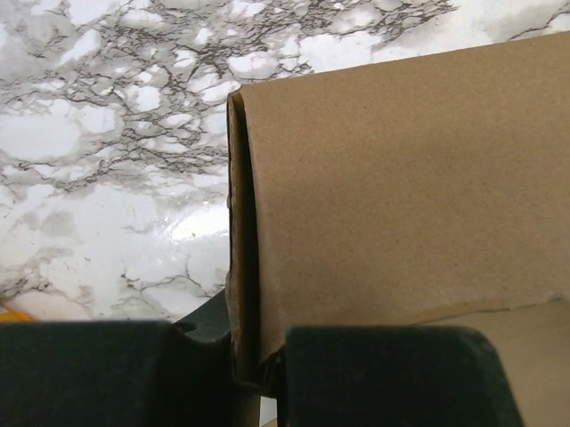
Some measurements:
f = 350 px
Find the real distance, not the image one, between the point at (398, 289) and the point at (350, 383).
3.0 cm
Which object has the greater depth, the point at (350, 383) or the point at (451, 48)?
the point at (451, 48)
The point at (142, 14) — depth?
28.7 cm
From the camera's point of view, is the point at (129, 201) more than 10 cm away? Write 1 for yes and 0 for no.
1
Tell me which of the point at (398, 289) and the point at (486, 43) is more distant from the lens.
the point at (486, 43)
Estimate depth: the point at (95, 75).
28.8 cm
